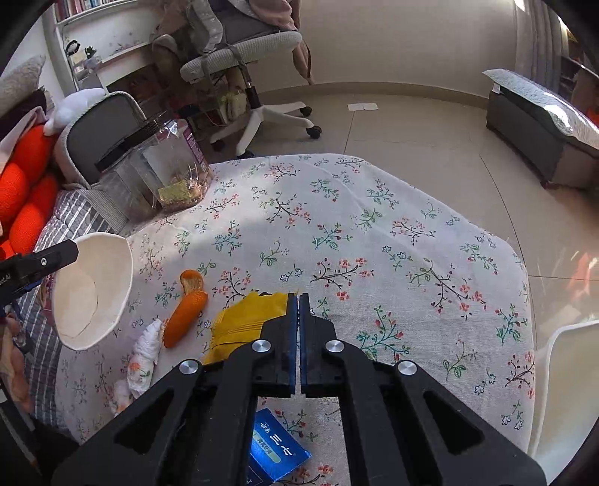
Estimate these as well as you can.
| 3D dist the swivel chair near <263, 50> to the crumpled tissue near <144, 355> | 89 cm |
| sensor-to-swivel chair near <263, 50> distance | 59 cm |
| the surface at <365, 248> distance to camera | 24 cm |
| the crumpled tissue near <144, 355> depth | 18 cm |
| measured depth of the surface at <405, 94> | 118 cm |
